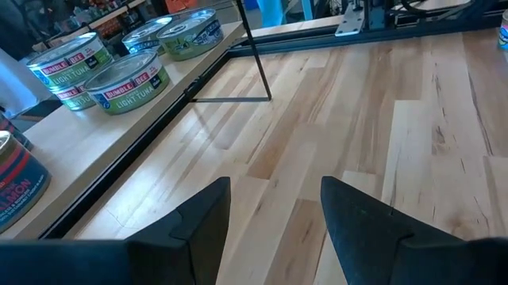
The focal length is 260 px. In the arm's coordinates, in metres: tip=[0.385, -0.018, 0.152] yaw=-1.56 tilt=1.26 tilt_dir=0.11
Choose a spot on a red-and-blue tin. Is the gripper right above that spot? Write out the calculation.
Red-and-blue tin: at (17, 182)
Going straight down, the gripper lands: below the picture
Error right in the picture ≈ -0.187 m
Error up in the picture ≈ 0.052 m
Picture right, in the arm's axes = (cos(yaw), sin(yaw)) = (cos(-1.56), sin(-1.56)) = (0.011, -1.000)
Picture up, in the arm's axes = (-sin(yaw), cos(yaw)) = (1.000, 0.011)
Move = error right * picture right + error up * picture up = -0.187 * (0.011, -1.000) + 0.052 * (1.000, 0.011) = (0.050, 0.188) m
Goal = tip + move = (0.385, -0.018) + (0.050, 0.188) = (0.435, 0.170) m
Distance to move = sqrt(0.050^2 + 0.188^2) = 0.195 m
Lined up (within 0.02 m)? 0.195 >= 0.02, so no
